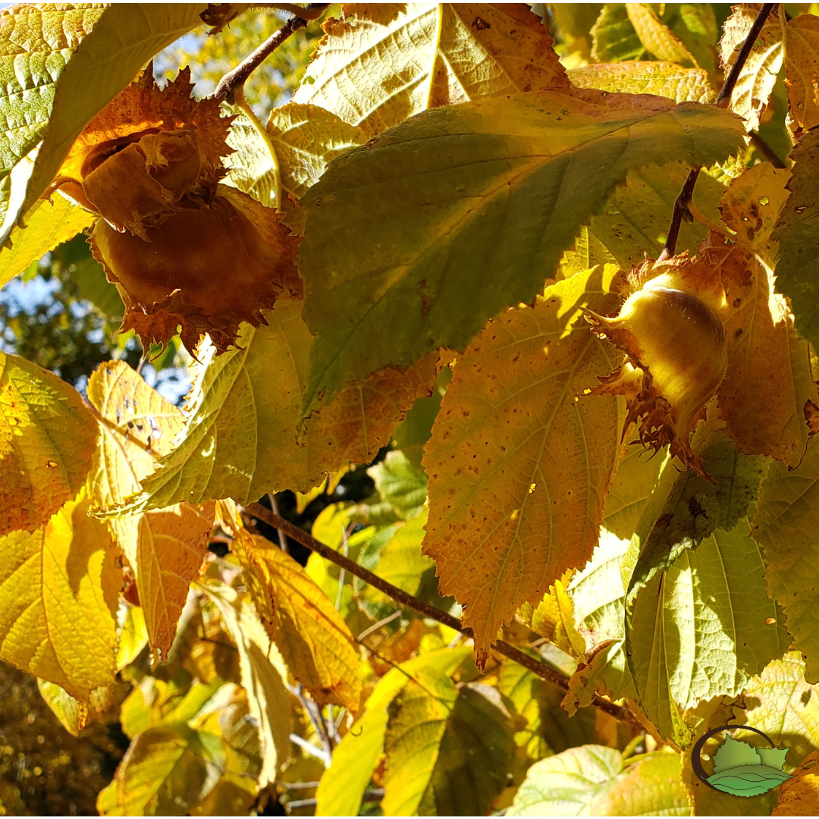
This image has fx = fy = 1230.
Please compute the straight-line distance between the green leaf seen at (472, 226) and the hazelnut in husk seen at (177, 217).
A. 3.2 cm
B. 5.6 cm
B
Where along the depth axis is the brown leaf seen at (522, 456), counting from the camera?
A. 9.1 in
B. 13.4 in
A
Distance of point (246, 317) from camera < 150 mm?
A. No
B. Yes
A
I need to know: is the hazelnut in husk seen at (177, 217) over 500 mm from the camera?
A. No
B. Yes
A
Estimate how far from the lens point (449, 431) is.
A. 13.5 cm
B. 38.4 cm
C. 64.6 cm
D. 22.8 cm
D
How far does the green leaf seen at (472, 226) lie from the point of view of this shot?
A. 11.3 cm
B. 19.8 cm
B
